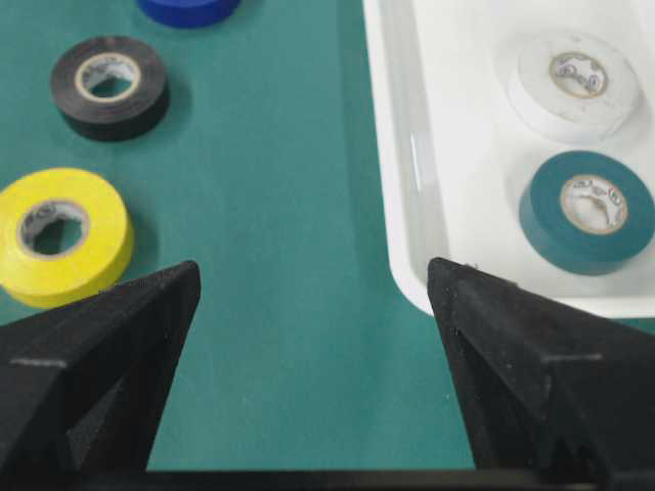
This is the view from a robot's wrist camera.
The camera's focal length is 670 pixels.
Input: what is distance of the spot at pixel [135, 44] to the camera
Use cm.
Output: about 39.2 cm
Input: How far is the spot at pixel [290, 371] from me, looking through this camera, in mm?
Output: about 326 mm
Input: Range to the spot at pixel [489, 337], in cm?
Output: about 11.1 cm
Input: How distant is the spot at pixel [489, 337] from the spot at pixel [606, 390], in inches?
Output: about 1.2 in
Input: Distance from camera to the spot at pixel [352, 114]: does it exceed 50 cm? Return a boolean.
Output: false
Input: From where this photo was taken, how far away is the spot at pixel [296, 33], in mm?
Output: about 426 mm
